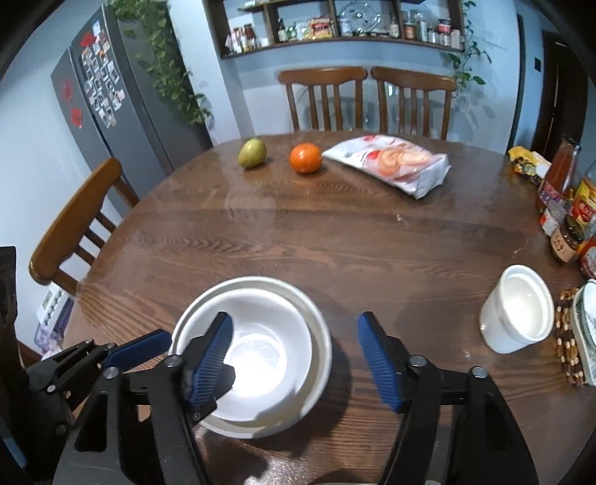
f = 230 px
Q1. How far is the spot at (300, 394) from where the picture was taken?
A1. Around 0.15 m.

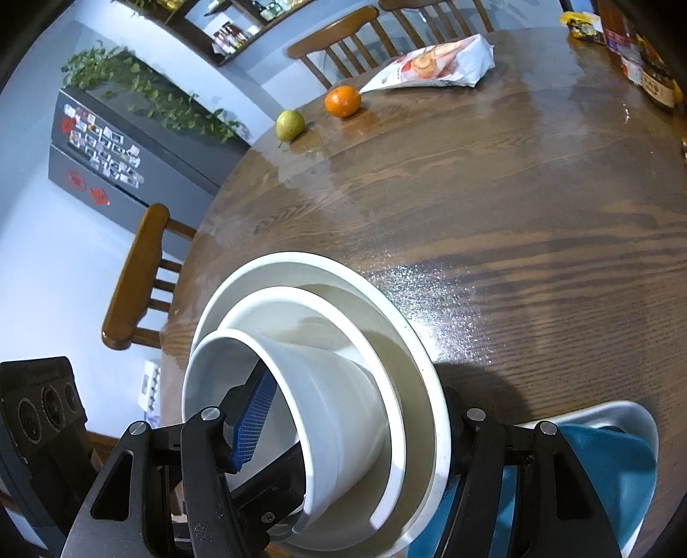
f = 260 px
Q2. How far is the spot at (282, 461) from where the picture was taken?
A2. Around 0.08 m.

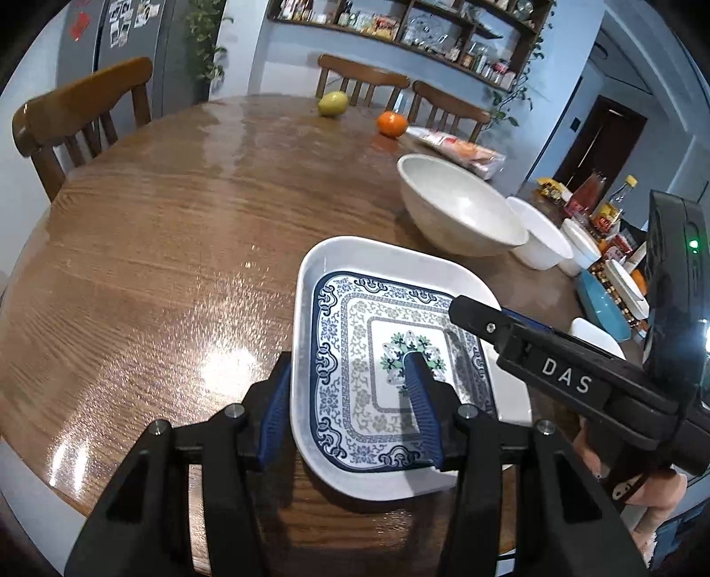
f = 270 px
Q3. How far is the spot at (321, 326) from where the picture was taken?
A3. Around 0.15 m.

